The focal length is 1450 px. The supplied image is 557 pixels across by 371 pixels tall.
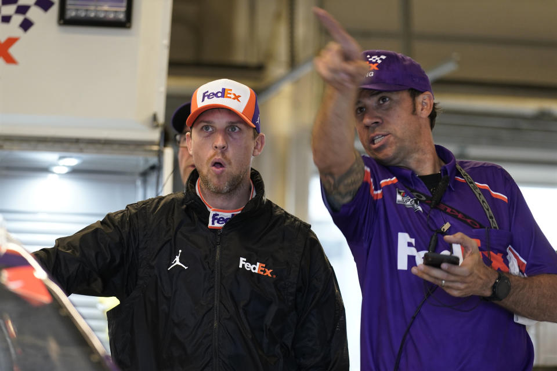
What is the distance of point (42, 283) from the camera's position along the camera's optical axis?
3193 millimetres

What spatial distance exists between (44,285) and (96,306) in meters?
5.02

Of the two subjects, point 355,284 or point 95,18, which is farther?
point 355,284

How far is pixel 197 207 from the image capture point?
5082mm

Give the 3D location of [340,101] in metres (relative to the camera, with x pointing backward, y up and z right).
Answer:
(-4.34, 0.25, 0.19)

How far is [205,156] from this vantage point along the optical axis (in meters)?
5.15

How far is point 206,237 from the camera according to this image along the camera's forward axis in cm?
503

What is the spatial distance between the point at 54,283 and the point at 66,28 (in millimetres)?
4346

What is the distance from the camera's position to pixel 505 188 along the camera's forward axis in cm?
531

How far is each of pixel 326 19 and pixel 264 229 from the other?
1222 millimetres

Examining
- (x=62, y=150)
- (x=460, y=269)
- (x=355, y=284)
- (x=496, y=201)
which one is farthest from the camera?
(x=355, y=284)

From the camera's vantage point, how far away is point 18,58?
7.38 metres

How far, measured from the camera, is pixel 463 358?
4684 mm

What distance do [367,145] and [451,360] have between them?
0.98 meters

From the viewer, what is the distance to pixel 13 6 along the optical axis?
24.4 feet

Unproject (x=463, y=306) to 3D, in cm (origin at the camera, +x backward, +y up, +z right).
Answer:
(-489, -41, 63)

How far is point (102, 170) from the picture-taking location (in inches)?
316

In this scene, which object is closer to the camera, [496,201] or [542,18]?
[496,201]

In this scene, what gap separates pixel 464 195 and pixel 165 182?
2594 millimetres

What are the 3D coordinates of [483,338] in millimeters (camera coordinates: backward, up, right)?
(-4773, -505, 677)

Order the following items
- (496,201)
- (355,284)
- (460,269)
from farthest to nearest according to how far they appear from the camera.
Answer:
(355,284) > (496,201) > (460,269)

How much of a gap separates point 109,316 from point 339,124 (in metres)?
1.12

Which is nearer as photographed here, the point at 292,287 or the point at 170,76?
the point at 292,287
